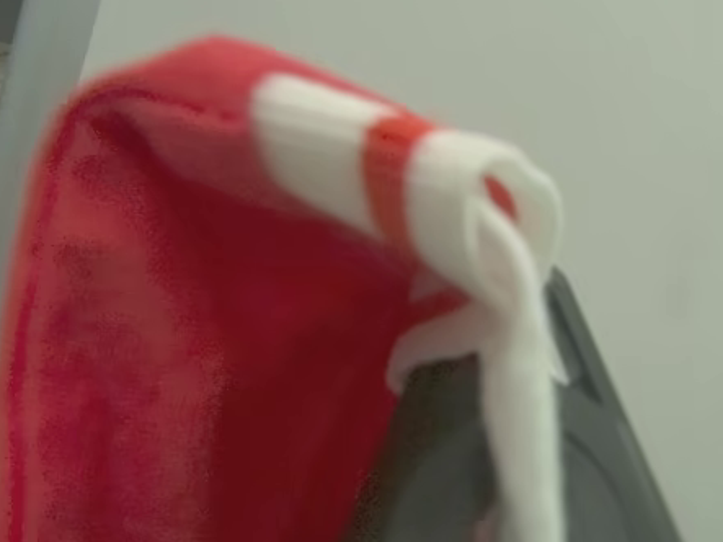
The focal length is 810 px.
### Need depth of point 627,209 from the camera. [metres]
0.648

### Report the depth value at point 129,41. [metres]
0.467

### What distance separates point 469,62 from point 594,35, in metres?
0.109

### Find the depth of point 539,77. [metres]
0.571

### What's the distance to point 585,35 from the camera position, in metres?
0.573

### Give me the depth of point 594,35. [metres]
0.576

